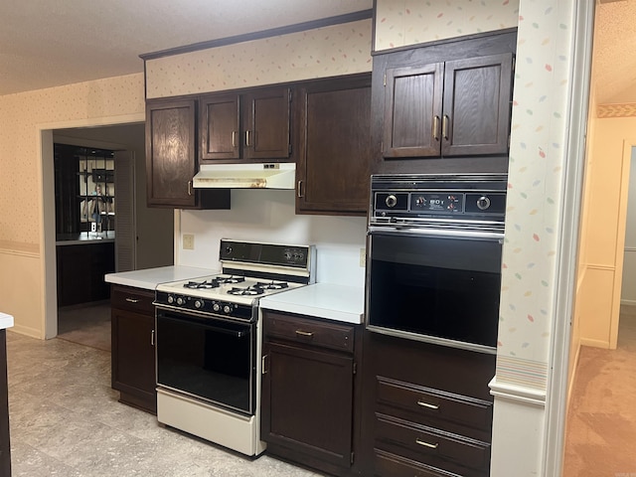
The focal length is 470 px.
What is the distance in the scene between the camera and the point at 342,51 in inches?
105

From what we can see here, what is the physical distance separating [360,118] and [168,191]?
1.59 metres

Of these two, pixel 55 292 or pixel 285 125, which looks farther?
pixel 55 292

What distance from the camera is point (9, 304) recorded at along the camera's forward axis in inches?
204

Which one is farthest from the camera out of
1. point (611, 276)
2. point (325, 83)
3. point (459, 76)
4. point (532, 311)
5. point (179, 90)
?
point (611, 276)

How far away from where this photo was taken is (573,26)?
4.79 feet

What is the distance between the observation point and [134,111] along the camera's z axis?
399 centimetres

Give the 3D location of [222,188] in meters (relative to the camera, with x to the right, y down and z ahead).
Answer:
(-0.65, -0.34, 3.17)

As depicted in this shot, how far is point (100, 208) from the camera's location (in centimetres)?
654

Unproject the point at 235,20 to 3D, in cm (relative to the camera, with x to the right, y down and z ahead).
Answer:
(-48, -127, 274)

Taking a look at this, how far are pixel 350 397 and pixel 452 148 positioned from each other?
1.33 meters

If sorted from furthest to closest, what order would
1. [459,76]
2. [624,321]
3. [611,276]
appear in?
[624,321] → [611,276] → [459,76]

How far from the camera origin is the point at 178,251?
12.6 ft

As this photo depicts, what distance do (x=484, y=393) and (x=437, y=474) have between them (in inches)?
18.7

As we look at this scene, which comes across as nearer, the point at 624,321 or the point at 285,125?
the point at 285,125

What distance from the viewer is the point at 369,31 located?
2.58 metres

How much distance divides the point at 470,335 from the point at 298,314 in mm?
902

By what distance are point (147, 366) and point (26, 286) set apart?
270 cm

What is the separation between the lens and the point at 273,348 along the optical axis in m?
2.61

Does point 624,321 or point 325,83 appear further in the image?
point 624,321

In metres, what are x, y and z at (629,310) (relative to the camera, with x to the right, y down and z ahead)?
(4.41, 1.02, 6.66)

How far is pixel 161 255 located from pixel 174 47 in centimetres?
409

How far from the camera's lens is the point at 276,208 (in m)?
3.32
